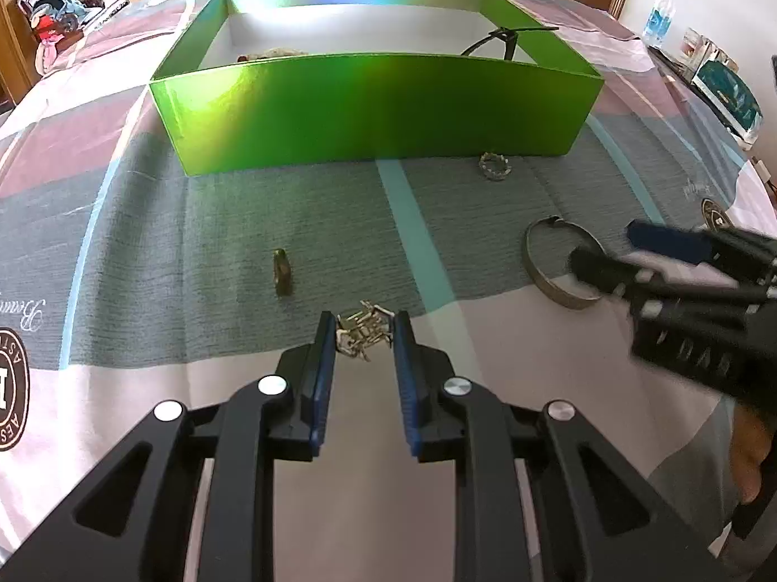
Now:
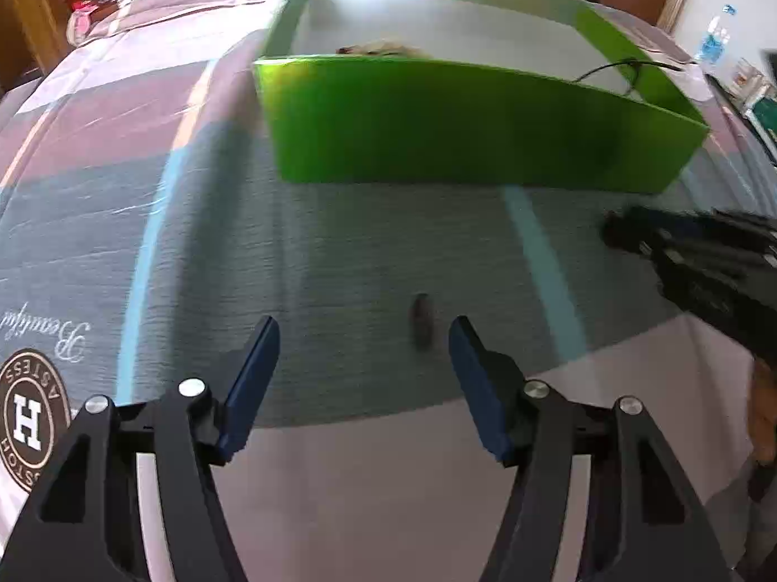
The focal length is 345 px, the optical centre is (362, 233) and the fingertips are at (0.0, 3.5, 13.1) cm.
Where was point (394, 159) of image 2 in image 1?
[273, 146]
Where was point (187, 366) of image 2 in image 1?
[107, 318]
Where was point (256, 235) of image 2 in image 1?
[166, 219]
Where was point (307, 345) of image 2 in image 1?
[193, 298]
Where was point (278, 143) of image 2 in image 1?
[178, 144]
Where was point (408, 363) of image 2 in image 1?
[270, 308]
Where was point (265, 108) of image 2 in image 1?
[163, 117]
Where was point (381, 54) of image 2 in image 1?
[267, 58]
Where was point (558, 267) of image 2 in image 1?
[425, 224]
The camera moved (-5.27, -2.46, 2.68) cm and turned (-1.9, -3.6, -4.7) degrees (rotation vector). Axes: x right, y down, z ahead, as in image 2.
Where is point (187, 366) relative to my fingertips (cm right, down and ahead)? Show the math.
Same point in image 1: (107, 318)
Lens distortion: noticeable, but triangulation still works here
Without the rotation = (107, 318) rotated by (1.9, 3.6, 4.7) degrees = (135, 283)
Disparity in y = 283 − 366 = -83 px
Pixels from centre = 283 − 233 = 50 px
Depth = (focal length × move down − pixels from centre × move ahead) ÷ disparity = (345 × (-2.46) − 50 × 2.68) ÷ (-83) = (-848.7 − 134) ÷ (-83) = -982.7 ÷ (-83) = 11.8 cm
Right of the camera ≈ -7.0 cm
Down from the camera ≈ 5.3 cm
Offset = (right, down, depth) − fingertips = (-7.0, 5.3, 11.8) − (0.0, 3.5, 13.1) = (-7.0, 1.8, -1.3) cm
Would the fingertips close on that exact spot? no
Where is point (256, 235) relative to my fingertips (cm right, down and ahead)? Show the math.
Same point in image 1: (166, 219)
Lens distortion: too large to triangulate
Depth ≈ 15.8 cm
Right of the camera = (x − centre x) × depth ÷ focal length = (256 − 362) × 15.8 ÷ 345 = -4.9 cm
Down from the camera = (y − centre y) × depth ÷ focal length = (235 − 233) × 15.8 ÷ 345 = 0.1 cm
Offset = (right, down, depth) − fingertips = (-4.9, 0.1, 15.8) − (0.0, 3.5, 13.1) = (-4.9, -3.4, 2.7) cm
Would the fingertips close on that exact spot? no
